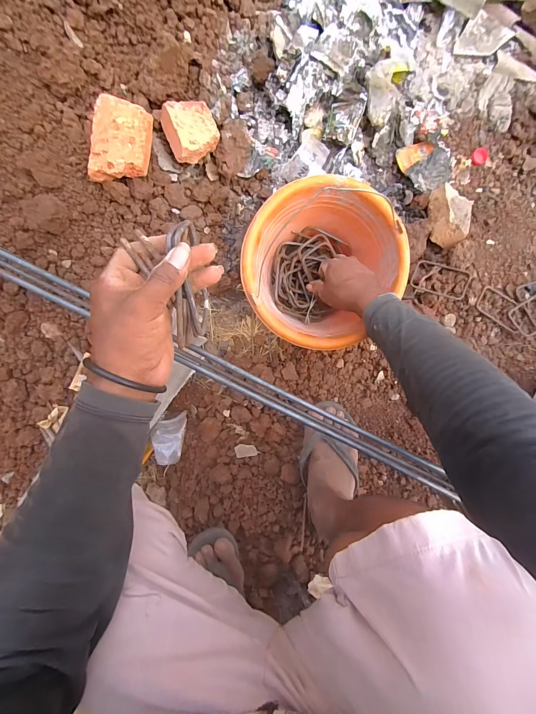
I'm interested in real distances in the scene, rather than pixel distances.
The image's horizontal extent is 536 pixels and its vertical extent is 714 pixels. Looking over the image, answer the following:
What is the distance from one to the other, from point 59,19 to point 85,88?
8.6cm

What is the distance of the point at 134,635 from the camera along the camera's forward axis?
10.84 inches

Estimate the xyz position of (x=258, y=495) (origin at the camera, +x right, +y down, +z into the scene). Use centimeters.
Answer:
(-2.0, 27.5, 61.2)

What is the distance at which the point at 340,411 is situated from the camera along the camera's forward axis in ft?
1.97

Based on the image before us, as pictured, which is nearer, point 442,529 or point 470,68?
point 442,529

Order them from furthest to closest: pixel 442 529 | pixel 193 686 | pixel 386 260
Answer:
pixel 386 260 → pixel 193 686 → pixel 442 529

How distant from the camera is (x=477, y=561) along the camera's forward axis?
0.17 m

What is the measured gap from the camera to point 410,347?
1.180 ft

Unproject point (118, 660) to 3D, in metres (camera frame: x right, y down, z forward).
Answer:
(-0.127, 0.259, 0.264)

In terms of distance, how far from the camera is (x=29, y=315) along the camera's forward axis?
0.55 meters

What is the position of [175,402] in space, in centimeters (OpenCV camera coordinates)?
(-18.5, 9.1, 61.5)

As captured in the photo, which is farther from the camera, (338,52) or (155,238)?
(338,52)

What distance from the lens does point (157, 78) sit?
500 millimetres

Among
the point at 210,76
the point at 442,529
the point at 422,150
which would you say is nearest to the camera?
the point at 442,529

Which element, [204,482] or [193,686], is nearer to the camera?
[193,686]

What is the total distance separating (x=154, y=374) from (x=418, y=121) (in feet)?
2.30

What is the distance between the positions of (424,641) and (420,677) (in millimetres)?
14

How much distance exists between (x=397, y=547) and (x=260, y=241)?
41.8 centimetres

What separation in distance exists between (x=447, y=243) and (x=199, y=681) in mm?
722

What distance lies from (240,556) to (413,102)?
3.196 feet

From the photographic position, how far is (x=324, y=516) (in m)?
0.46

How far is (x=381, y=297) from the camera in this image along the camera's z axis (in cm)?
40.6

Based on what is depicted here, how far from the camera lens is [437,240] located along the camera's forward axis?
604mm
